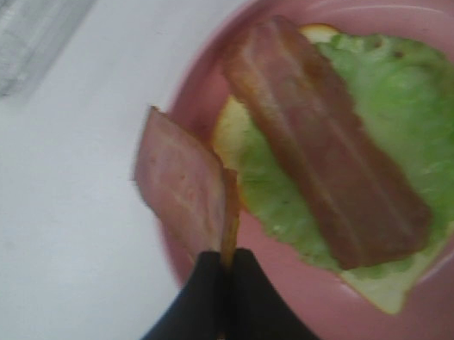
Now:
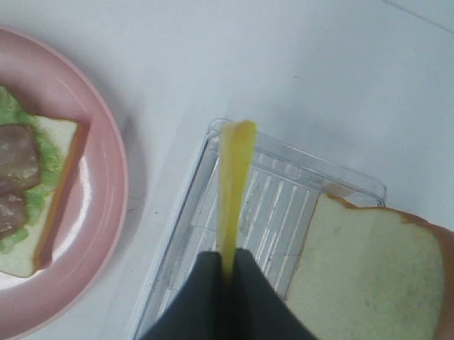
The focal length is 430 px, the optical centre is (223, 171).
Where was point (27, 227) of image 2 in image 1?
[418, 254]
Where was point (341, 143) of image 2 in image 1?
out of view
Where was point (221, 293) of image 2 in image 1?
on the gripper
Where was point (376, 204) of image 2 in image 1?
out of view
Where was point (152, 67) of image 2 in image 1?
out of view
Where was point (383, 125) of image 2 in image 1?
out of view
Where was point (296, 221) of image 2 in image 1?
out of view
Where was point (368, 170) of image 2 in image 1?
out of view
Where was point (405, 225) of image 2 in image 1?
out of view
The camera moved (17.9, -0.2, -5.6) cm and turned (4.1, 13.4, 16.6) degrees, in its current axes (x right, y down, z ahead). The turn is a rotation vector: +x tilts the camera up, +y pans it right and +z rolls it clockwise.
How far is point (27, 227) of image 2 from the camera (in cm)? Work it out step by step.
Same point in image 1: (418, 254)
Lens distortion: small
With the camera's turn undone = (418, 254) rotated by (-4.1, -13.4, -16.6) degrees = (328, 237)
Disparity in x = 328 - 27 = 301 px
Pixels from centre = 328 - 223 = 105 px
Depth = (focal length * move right - pixels from centre * move ahead) / disparity = (430 * 17.9 - 105 * (-5.6)) / 301 = (7697 - (-588)) / 301 = 8285 / 301 = 27.5 cm
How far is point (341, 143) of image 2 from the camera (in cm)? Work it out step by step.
Same point in image 1: out of view, so can't triangulate
Estimated depth ≈ 34.4 cm
